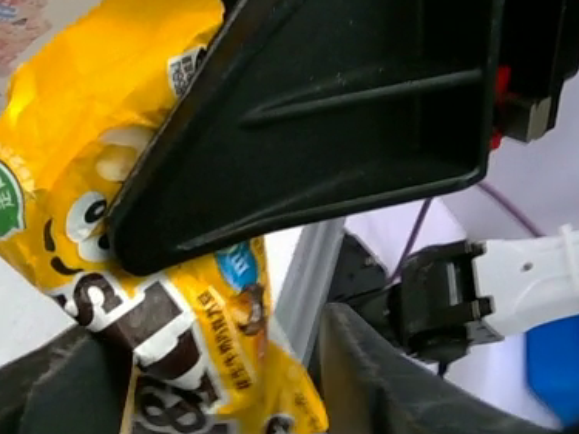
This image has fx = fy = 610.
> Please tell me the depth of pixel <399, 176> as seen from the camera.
About 0.130 meters
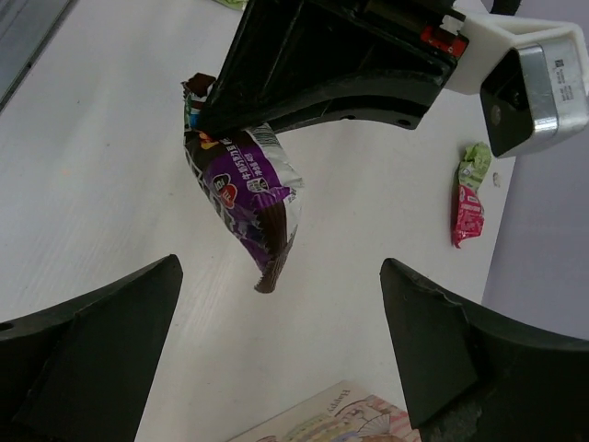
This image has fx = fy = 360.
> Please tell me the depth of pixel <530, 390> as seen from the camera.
About 0.056 meters
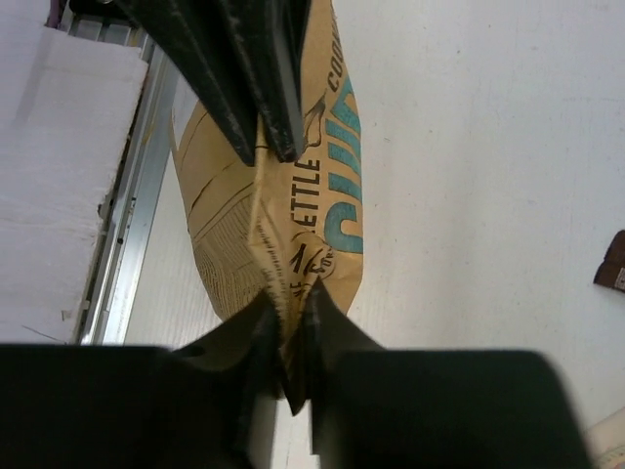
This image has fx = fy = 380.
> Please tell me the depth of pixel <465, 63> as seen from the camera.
About 0.388 meters
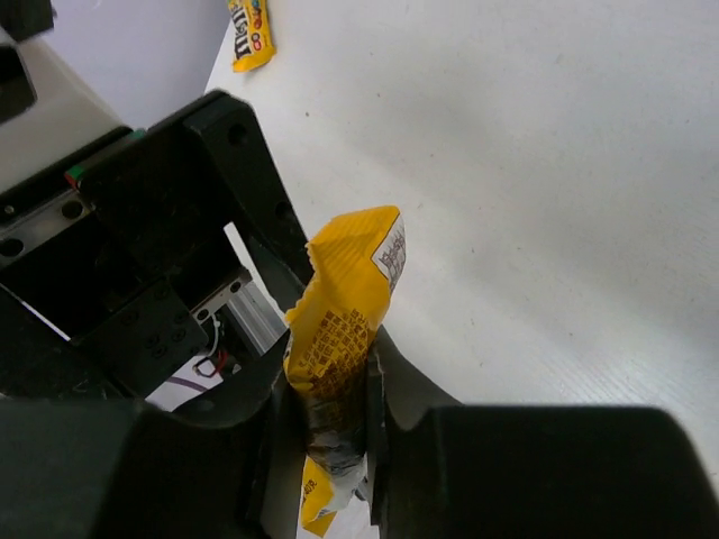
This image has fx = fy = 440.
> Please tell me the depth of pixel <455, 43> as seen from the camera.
About 0.372 meters
